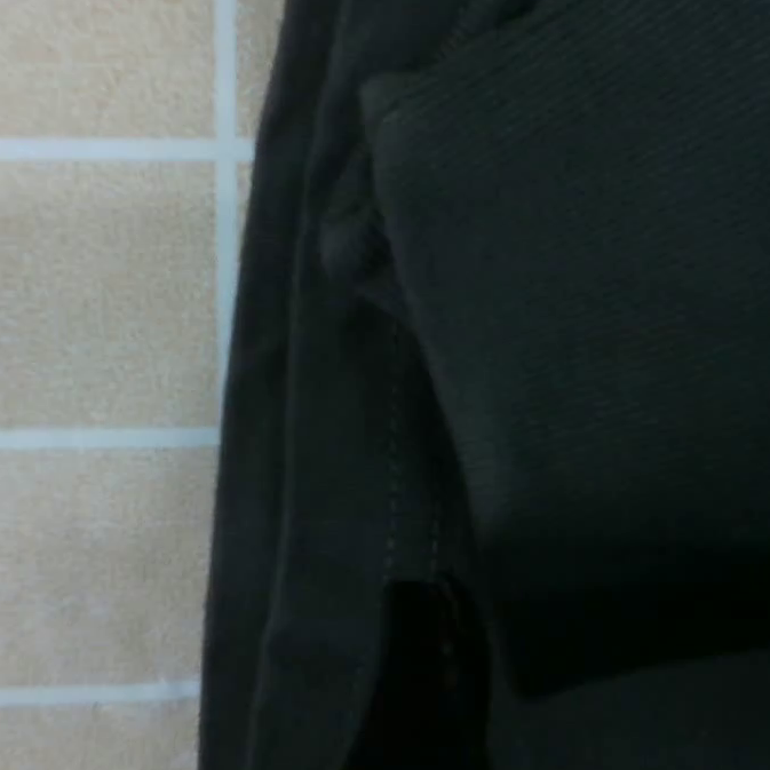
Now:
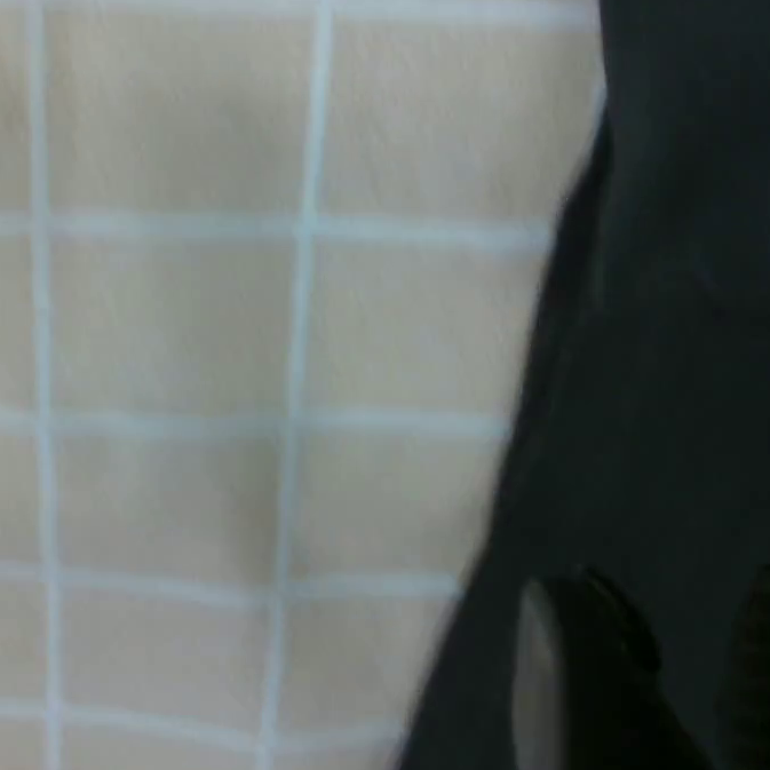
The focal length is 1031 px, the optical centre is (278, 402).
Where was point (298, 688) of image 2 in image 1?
out of view
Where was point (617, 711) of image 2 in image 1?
on the gripper
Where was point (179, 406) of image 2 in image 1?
out of view
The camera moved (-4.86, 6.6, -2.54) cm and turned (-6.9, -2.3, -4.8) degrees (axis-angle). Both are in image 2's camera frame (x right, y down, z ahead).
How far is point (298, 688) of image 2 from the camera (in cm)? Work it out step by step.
In image 1: out of view, so can't triangulate
Depth ~ 23.0 cm
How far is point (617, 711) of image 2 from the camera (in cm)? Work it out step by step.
In image 1: it moves with the camera, so can't triangulate
Depth ~ 8.6 cm
